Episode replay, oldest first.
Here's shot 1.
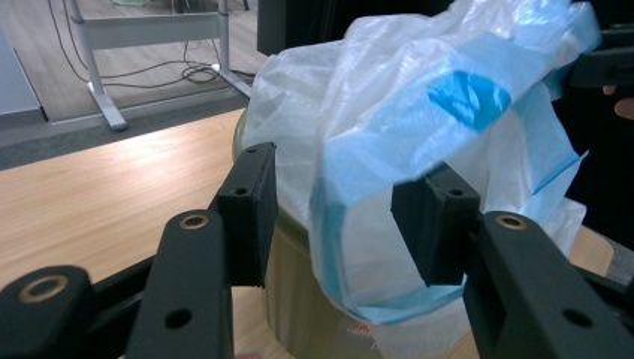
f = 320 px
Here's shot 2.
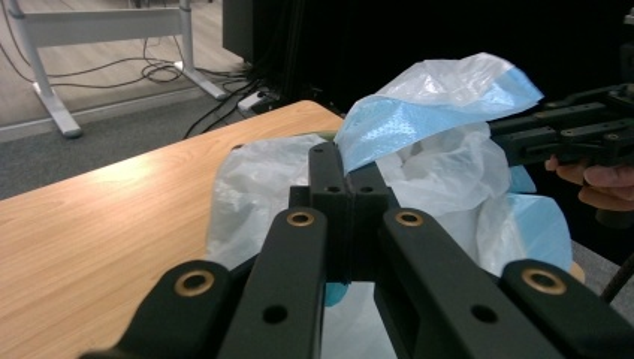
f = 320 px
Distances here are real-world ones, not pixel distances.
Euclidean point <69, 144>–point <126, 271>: 53.3 inches
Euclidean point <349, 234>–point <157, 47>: 102.5 inches
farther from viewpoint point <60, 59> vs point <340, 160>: point <60, 59>
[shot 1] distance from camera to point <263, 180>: 3.6 inches
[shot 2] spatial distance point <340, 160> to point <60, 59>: 95.5 inches
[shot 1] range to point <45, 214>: 14.8 inches
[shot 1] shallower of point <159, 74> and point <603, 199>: point <603, 199>
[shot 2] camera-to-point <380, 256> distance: 3.3 inches
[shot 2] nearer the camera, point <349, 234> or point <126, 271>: point <349, 234>
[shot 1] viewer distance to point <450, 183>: 3.2 inches
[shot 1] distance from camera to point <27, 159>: 51.6 inches
